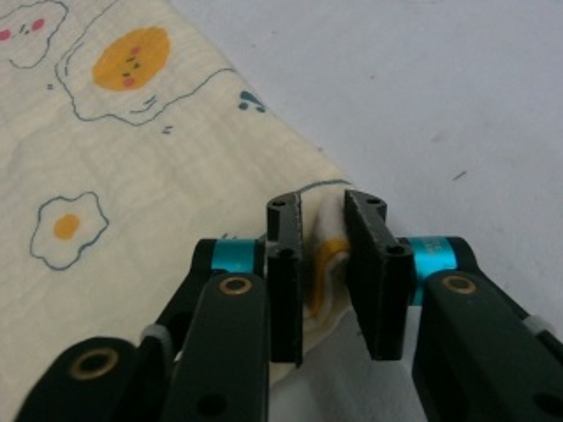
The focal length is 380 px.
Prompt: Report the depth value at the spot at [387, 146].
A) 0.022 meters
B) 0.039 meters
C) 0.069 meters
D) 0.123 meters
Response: D)

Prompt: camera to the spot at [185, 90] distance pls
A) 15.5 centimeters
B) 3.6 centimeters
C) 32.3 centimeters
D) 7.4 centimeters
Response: A)

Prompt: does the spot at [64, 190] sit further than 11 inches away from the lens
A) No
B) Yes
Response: A)

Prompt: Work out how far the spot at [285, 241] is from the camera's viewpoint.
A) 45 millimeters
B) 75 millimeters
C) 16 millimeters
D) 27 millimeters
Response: B)

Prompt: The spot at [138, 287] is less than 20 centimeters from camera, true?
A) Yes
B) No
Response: A)

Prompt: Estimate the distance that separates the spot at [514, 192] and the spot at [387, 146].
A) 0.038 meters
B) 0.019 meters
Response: A)

